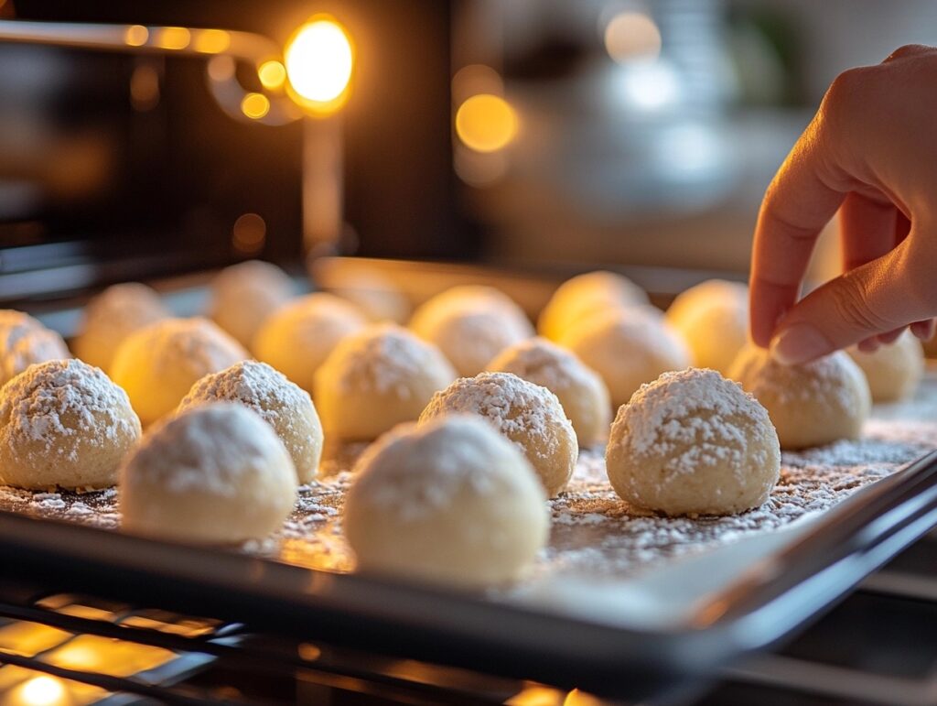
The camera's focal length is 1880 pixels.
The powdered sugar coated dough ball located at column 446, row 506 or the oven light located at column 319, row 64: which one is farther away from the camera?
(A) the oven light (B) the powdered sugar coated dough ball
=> (A) the oven light
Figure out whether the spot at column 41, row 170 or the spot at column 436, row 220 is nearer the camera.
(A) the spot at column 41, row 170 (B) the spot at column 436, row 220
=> (A) the spot at column 41, row 170
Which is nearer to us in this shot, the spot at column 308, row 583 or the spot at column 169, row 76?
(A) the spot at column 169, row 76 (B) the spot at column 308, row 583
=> (B) the spot at column 308, row 583
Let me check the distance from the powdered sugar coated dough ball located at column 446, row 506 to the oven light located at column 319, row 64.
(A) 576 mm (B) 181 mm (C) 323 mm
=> (C) 323 mm
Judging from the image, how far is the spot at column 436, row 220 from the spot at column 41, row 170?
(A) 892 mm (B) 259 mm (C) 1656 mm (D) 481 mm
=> (B) 259 mm
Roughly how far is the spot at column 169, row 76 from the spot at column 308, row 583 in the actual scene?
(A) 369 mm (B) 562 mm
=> (A) 369 mm
